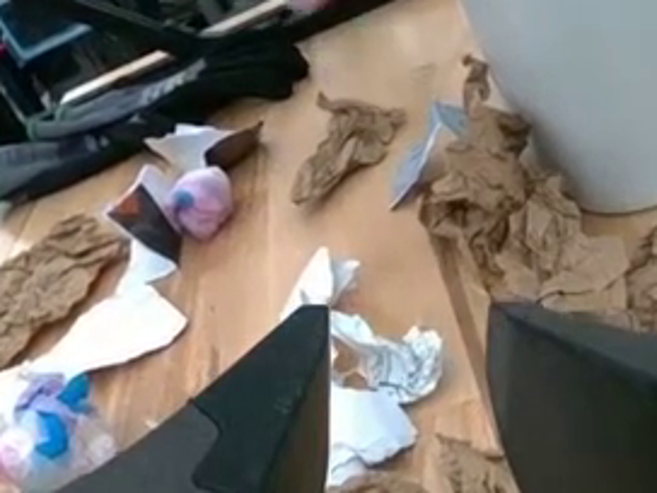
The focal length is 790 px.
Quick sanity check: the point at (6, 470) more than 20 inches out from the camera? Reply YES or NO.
NO
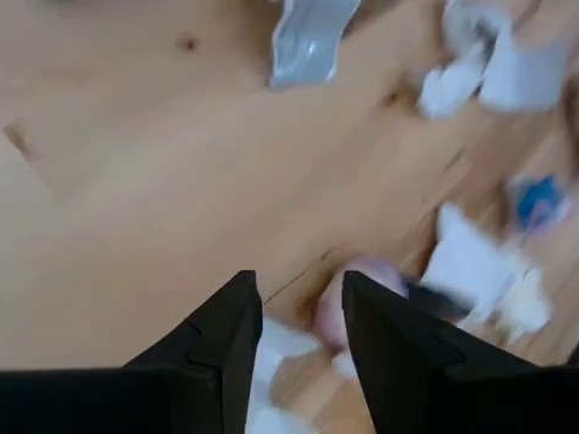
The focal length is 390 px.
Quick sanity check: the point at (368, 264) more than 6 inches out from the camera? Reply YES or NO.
YES
